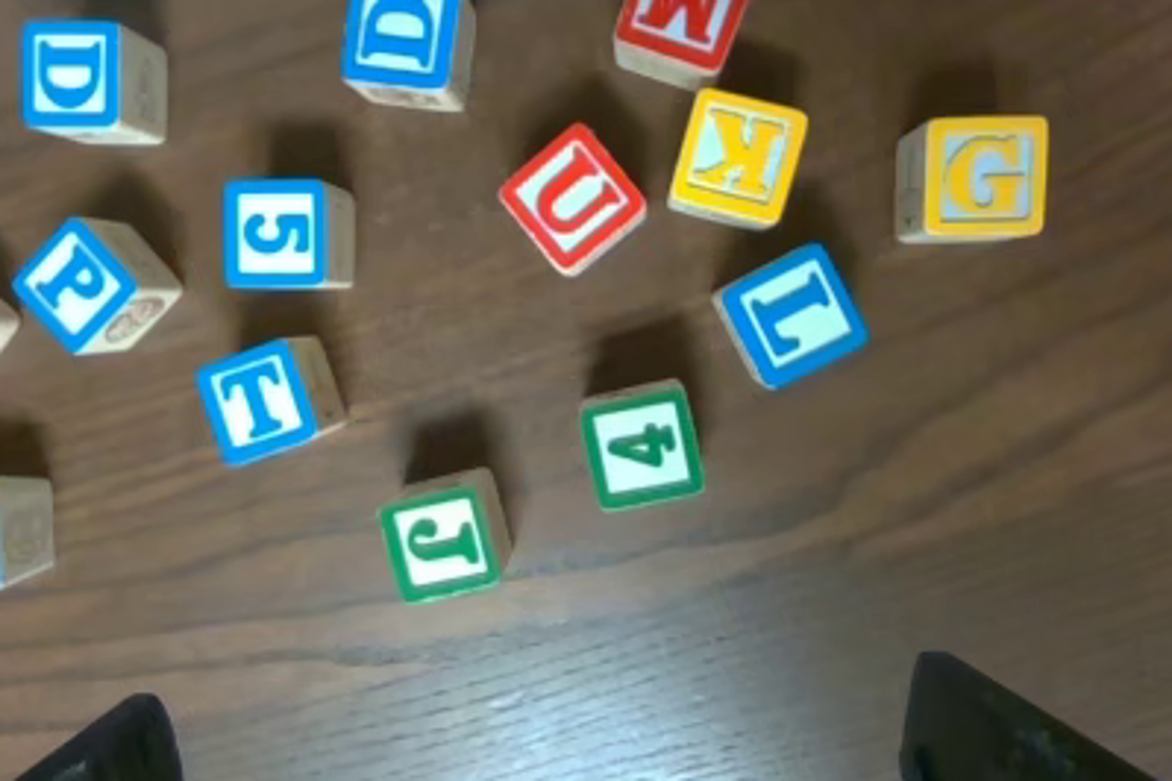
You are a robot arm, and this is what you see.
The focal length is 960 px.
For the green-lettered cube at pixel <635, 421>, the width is 3.0 centimeters.
